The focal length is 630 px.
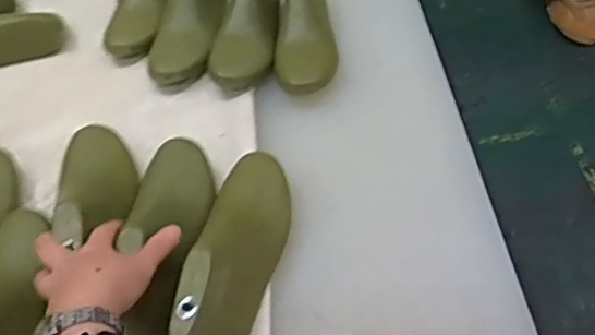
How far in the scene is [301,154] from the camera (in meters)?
0.693

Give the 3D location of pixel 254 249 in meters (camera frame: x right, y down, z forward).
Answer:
(-0.037, 0.073, 0.583)

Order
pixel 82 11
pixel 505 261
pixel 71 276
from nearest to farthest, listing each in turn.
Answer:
pixel 71 276
pixel 505 261
pixel 82 11

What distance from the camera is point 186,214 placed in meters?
0.641

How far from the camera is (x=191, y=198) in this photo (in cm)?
65.2

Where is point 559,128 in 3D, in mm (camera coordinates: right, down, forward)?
(325, -48, 745)

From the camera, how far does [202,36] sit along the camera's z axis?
801 mm

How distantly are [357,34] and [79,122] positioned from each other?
356 mm

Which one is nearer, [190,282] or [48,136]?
[190,282]

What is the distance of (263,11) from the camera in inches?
32.14

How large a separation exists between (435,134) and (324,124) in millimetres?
127

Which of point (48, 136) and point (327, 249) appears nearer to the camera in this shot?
point (327, 249)

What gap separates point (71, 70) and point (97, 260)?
39.7cm

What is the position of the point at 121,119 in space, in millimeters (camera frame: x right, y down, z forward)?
(-202, -58, 766)

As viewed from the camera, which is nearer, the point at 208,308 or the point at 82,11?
the point at 208,308

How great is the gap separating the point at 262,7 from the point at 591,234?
48.6 centimetres

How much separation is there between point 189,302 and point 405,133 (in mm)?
306

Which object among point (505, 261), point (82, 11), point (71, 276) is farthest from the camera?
point (82, 11)

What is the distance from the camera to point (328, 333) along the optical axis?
1.883 ft

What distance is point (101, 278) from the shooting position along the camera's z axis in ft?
1.600

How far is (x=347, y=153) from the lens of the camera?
691 millimetres

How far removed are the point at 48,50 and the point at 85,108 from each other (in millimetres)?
146

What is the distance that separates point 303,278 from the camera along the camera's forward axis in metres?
0.604
